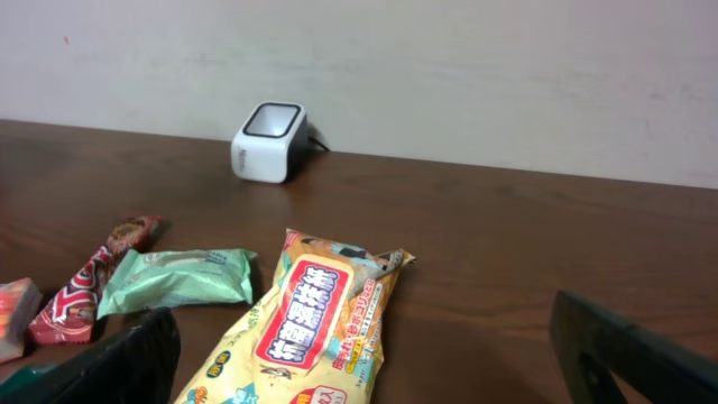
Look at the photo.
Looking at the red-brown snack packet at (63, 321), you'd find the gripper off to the right in this shot.
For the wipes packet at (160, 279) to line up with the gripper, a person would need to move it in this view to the right.
